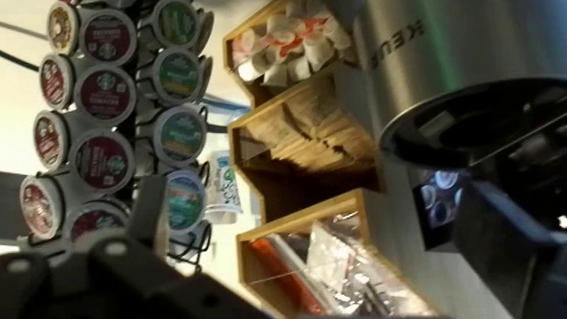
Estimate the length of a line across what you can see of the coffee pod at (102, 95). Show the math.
Real size ≈ 4.9 cm
Opposite edges: (75, 91), (136, 100)
Size in pixels = sqrt((136 - 75)^2 + (100 - 91)^2) = 62 px
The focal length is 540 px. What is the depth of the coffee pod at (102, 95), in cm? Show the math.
Depth = focal length * real size / size in pixels = 540 * 4.9 / 62 = 42.7 cm
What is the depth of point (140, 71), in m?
0.461
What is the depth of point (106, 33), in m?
0.458
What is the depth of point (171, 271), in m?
0.104
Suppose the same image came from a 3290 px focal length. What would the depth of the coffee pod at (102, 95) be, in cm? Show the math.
Depth = focal length * real size / size in pixels = 3290 * 4.9 / 62 = 260.0 cm
